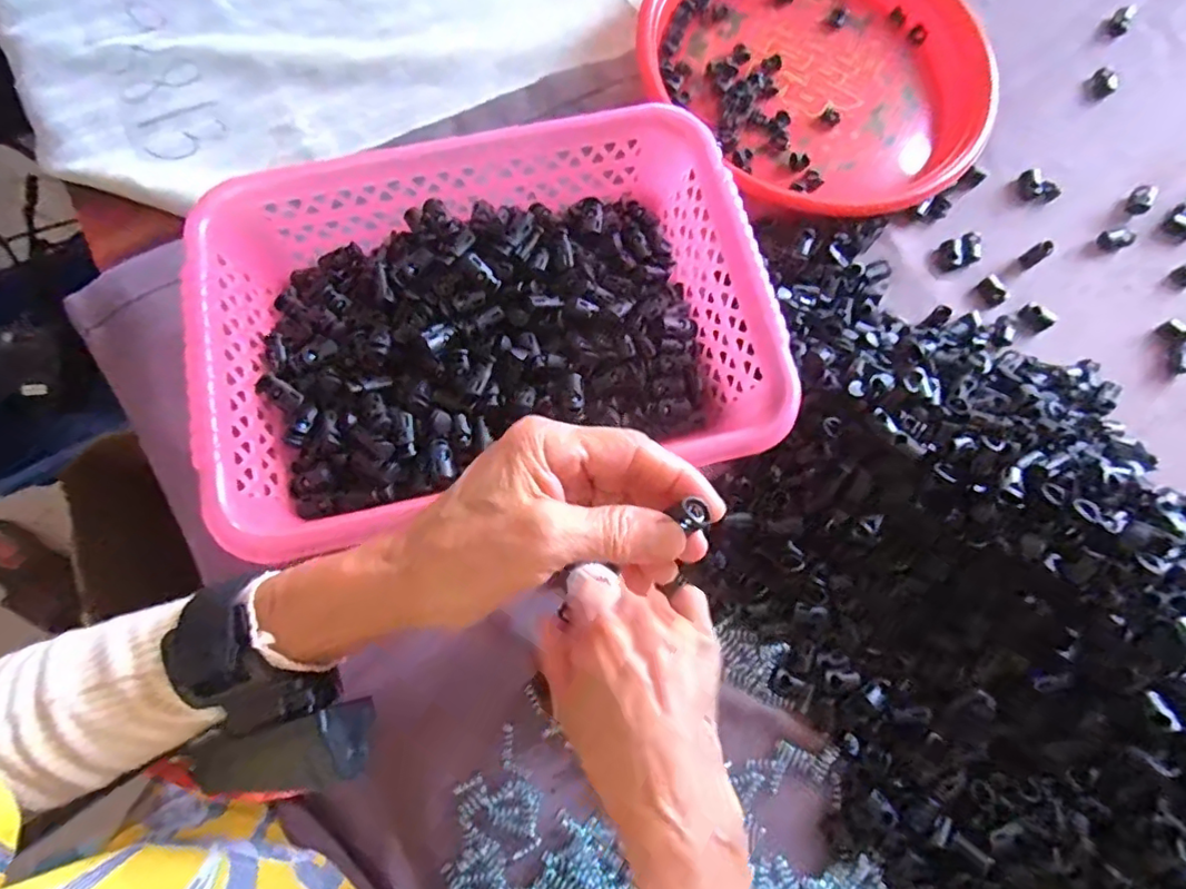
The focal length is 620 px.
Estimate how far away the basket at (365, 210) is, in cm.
37.3
